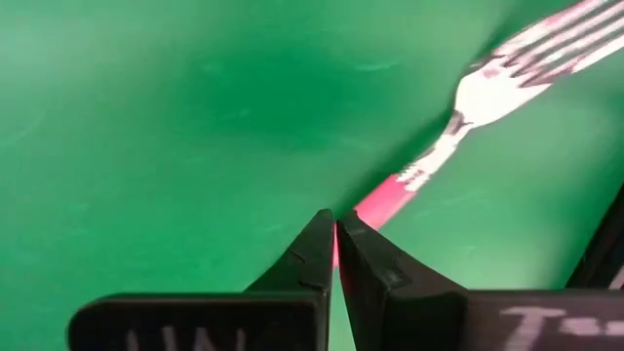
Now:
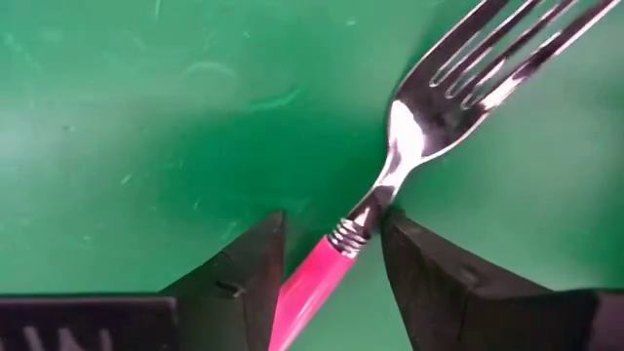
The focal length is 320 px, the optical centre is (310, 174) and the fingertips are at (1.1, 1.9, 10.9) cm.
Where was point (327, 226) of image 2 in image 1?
[394, 168]
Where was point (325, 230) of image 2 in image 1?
[391, 171]
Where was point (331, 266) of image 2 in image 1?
[396, 196]
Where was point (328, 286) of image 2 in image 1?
[392, 210]
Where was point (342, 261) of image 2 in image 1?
[405, 193]
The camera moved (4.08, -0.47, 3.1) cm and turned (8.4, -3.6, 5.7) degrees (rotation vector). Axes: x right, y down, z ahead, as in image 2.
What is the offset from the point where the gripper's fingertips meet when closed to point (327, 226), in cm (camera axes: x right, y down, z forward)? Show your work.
In image 1: (394, 168)
Lens distortion: small
With the camera's turn undone = (394, 168) rotated by (-8.4, 3.6, -5.7) degrees = (418, 206)
Shift in x = 418 - 327 = 91 px
Pixels from centre = 418 - 310 = 108 px
Depth = (focal length * move right - pixels from centre * move ahead) / shift = (320 * 4.08 - 108 * 3.1) / 91 = (1305.6 - 334.8) / 91 = 970.8 / 91 = 10.7 cm
Right of the camera = (x - centre x) * depth / focal length = (327 - 310) * 10.7 / 320 = 0.6 cm
Down from the camera = (y - centre y) * depth / focal length = (226 - 174) * 10.7 / 320 = 1.7 cm
From the fingertips = (right, down, depth) - fingertips = (0.6, 1.7, 10.7) - (1.1, 1.9, 10.9) = (-0.5, -0.2, -0.2) cm
Between the fingers? yes
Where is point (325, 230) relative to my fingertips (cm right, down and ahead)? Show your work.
In image 1: (391, 171)
Lens distortion: small
With the camera's turn undone = (391, 171) rotated by (-8.4, 3.6, -5.7) degrees = (415, 209)
Shift in x = 415 - 325 = 90 px
Pixels from centre = 415 - 310 = 105 px
Depth = (focal length * move right - pixels from centre * move ahead) / shift = (320 * 4.08 - 105 * 3.1) / 90 = (1305.6 - 325.5) / 90 = 980.1 / 90 = 10.9 cm
Right of the camera = (x - centre x) * depth / focal length = (325 - 310) * 10.9 / 320 = 0.5 cm
Down from the camera = (y - centre y) * depth / focal length = (230 - 174) * 10.9 / 320 = 1.9 cm
From the fingertips = (right, down, depth) - fingertips = (0.5, 1.9, 10.9) - (1.1, 1.9, 10.9) = (-0.6, 0.0, 0.0) cm
Between the fingers? yes
